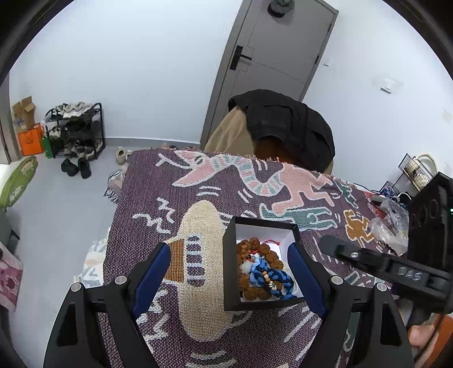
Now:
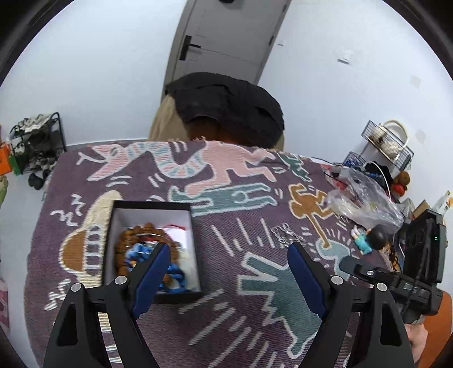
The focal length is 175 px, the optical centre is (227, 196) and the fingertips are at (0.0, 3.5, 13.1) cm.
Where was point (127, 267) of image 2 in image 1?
[249, 279]
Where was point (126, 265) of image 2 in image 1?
[245, 277]
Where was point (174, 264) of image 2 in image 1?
[287, 275]
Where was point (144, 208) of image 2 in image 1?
[258, 225]
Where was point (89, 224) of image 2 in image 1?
[186, 233]
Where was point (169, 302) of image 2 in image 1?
[273, 307]
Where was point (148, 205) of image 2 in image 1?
[262, 223]
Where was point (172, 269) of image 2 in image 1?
[286, 278]
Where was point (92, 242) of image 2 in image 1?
[192, 252]
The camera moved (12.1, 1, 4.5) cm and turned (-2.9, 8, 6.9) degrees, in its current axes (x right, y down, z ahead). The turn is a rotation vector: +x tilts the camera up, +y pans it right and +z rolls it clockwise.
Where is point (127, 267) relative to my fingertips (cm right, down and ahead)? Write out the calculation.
In image 1: (249, 279)
Lens distortion: too large to triangulate
Depth ≈ 16.1 cm
Right of the camera ≈ -11.3 cm
Down from the camera ≈ 8.0 cm
From the fingertips = (right, down, depth) - fingertips = (-11.3, 8.0, 16.1) - (0.0, 3.5, 13.1) = (-11.3, 4.5, 3.0) cm
Between the fingers? no
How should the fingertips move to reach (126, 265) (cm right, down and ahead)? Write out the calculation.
In image 1: (245, 277)
Lens distortion: too large to triangulate
Depth ≈ 15.4 cm
Right of the camera ≈ -10.9 cm
Down from the camera ≈ 7.4 cm
From the fingertips = (right, down, depth) - fingertips = (-10.9, 7.4, 15.4) - (0.0, 3.5, 13.1) = (-10.9, 3.9, 2.3) cm
Between the fingers? no
